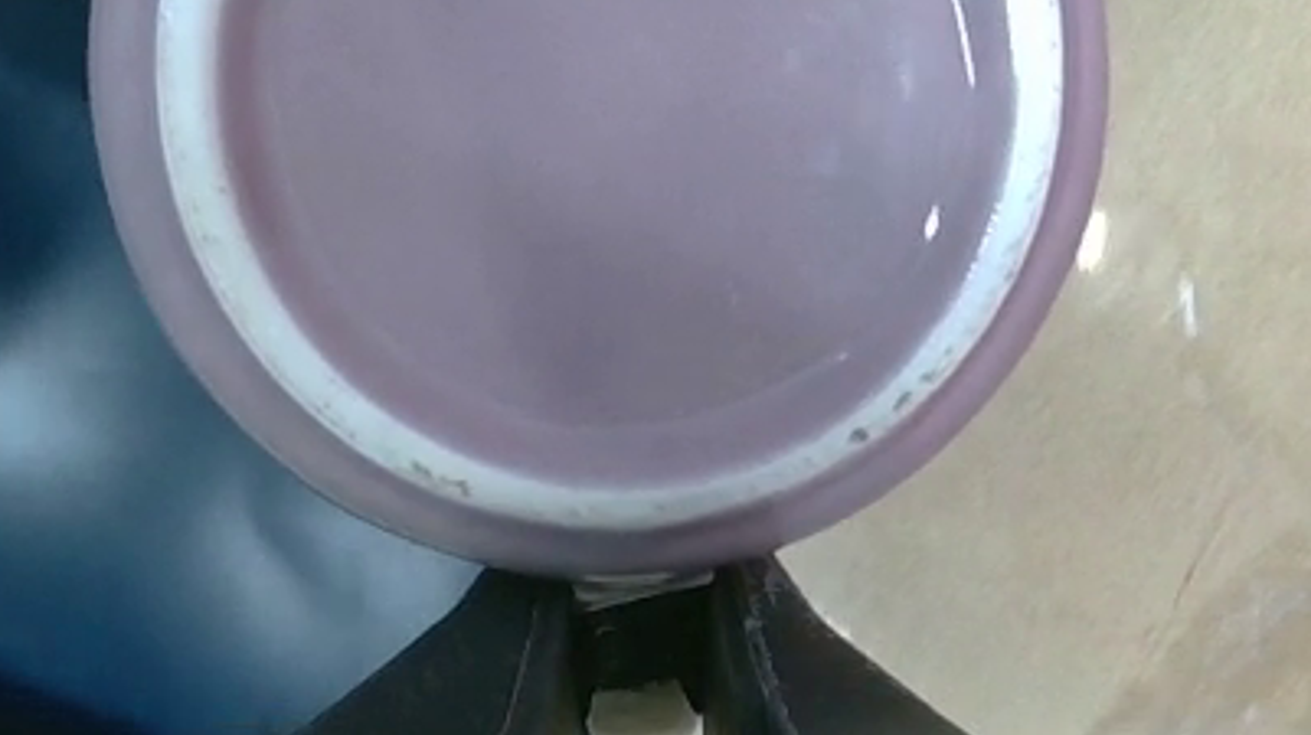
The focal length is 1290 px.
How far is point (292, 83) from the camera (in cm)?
9.7
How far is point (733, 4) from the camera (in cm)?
9.8
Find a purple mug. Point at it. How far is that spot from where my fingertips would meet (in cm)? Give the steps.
Where the fingertips would meet: pixel (644, 537), depth ≈ 14.9 cm
Purple mug: pixel (603, 70), depth ≈ 9.8 cm
Forward = object depth − fingertip depth = 9.8 − 14.9 = -5.1 cm
Right of the fingertips ≈ -0.3 cm
Down from the fingertips ≈ -4.2 cm
Straight-line distance = √(forward² + right² + down²) = √((-5.1)² + (-0.3)² + (-4.2)²) = 6.6 cm
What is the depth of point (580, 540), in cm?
10.5
